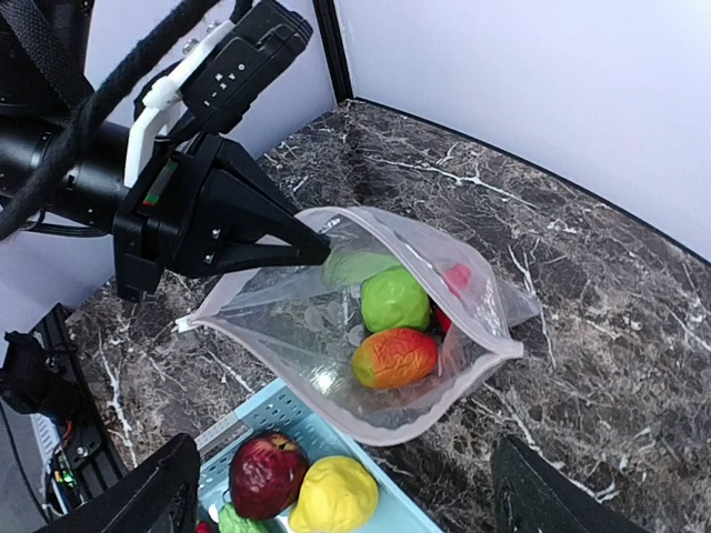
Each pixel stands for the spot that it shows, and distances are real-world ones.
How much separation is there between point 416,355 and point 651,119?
43.6 cm

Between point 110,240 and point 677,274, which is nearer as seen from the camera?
point 677,274

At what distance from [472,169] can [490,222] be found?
0.11 meters

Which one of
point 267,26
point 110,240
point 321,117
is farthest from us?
point 321,117

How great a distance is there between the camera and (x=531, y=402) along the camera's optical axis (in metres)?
0.34

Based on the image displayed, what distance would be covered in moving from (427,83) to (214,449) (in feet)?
2.12

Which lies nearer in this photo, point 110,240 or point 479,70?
point 479,70

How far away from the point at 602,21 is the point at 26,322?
1.00 meters

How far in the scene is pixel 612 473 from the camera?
0.27 metres

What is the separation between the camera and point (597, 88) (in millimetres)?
396

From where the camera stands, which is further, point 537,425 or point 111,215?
point 537,425

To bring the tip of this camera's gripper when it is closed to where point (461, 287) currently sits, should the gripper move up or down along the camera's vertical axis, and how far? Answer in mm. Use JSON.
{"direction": "up", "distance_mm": 42}

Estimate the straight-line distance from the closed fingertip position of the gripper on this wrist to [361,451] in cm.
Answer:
19.9

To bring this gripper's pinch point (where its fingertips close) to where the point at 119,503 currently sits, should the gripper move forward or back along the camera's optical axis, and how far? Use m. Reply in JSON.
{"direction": "back", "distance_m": 0.037}

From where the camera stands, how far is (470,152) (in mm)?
580

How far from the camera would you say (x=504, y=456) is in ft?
0.28

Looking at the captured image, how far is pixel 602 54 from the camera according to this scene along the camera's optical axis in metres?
0.36

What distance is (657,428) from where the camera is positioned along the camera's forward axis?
0.28 metres

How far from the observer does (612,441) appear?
294 millimetres

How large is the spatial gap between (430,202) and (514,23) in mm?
295

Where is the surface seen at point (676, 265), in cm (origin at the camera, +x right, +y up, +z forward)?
(45.5, 0.2, 38.7)

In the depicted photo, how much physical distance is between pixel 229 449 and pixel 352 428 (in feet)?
0.57

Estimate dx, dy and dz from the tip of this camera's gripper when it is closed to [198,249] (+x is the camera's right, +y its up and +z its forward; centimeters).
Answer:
(-7.4, 6.1, 8.8)

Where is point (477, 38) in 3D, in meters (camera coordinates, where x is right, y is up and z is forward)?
(0.201, 0.348, 0.484)

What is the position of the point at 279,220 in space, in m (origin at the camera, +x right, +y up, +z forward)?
(-0.032, 0.023, 0.183)

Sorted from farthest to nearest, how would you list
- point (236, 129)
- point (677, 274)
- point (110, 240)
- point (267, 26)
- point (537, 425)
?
point (236, 129), point (110, 240), point (677, 274), point (537, 425), point (267, 26)

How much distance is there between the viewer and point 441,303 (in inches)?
6.73
